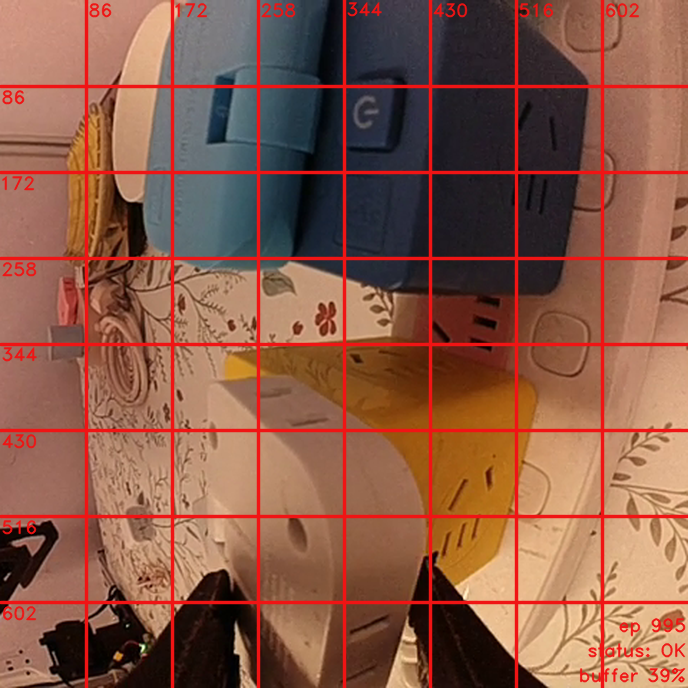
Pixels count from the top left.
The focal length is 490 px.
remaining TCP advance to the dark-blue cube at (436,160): 1.1cm
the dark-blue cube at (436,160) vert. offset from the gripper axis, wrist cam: up 8.2cm
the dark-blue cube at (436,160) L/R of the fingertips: right
